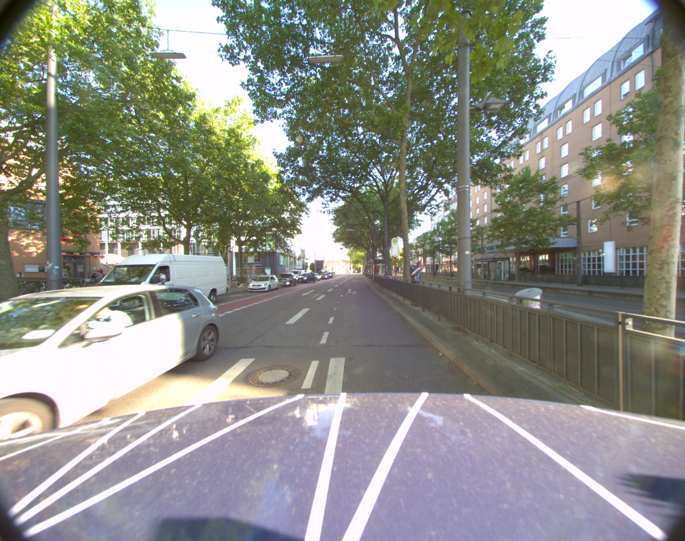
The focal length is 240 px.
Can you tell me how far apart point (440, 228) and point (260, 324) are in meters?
45.0

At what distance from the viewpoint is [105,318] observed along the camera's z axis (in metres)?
2.87

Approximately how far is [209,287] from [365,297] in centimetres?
856

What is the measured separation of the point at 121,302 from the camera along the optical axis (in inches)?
123

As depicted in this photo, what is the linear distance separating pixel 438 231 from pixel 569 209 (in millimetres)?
19562

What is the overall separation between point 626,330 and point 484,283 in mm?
20138

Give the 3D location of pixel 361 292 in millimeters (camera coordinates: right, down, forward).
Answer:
(1315, 1464, 17937)

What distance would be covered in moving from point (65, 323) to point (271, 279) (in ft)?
66.6

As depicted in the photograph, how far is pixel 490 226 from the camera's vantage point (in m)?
26.8

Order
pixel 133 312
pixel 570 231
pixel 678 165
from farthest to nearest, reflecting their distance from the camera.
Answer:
1. pixel 570 231
2. pixel 133 312
3. pixel 678 165

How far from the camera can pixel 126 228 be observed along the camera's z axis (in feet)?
74.4

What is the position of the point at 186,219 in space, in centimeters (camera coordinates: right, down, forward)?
(-1403, -480, 2147)

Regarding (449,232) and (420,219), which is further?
(420,219)

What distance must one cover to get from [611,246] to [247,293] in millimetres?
39277

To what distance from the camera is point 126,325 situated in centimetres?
318

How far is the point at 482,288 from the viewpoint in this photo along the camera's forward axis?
2122 centimetres

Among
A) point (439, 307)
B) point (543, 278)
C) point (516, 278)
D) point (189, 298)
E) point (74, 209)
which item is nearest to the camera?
point (189, 298)

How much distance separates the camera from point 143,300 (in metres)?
3.44

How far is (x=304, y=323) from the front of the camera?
7.75 m

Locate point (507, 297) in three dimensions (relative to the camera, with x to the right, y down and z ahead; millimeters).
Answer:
(9844, 1456, 14490)

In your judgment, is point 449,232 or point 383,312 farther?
point 449,232

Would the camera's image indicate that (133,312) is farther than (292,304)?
No

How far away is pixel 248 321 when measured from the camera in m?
8.55
